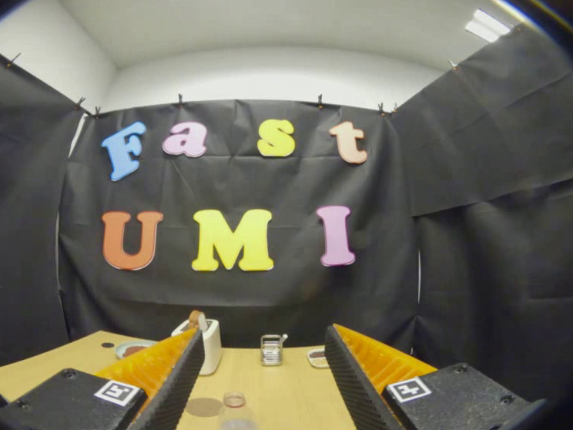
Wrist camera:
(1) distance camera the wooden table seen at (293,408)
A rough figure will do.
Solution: 42 centimetres.
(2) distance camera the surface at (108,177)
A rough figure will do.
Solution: 111 centimetres.
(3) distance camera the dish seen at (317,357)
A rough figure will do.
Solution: 68 centimetres.
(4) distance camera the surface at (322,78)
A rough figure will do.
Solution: 169 centimetres.
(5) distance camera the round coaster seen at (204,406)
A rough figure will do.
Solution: 40 centimetres.
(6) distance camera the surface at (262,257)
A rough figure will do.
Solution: 103 centimetres.
